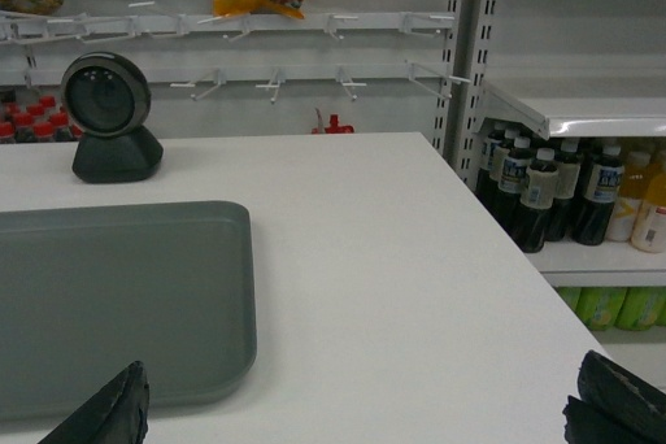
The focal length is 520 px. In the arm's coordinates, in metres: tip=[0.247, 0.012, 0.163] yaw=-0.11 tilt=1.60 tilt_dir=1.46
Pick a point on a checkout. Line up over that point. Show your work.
Checkout: at (405, 365)
Where the gripper would land: below the picture
Gap right in the picture ≈ 0.047 m
Gap up in the picture ≈ 0.186 m
Picture right, in the arm's axes = (cos(yaw), sin(yaw)) = (cos(-0.11), sin(-0.11)) = (0.994, -0.110)
Picture up, in the arm's axes = (-sin(yaw), cos(yaw)) = (0.110, 0.994)
Move = gap right × picture right + gap up × picture up = 0.047 × (0.994, -0.110) + 0.186 × (0.110, 0.994) = (0.067, 0.180) m
New position = tip + move = (0.247, 0.012) + (0.067, 0.180) = (0.314, 0.192) m
Length of the move = √(0.067² + 0.180²) = 0.192 m
Lined up before moving (within 0.02 m)? 0.192 ≥ 0.02, so no
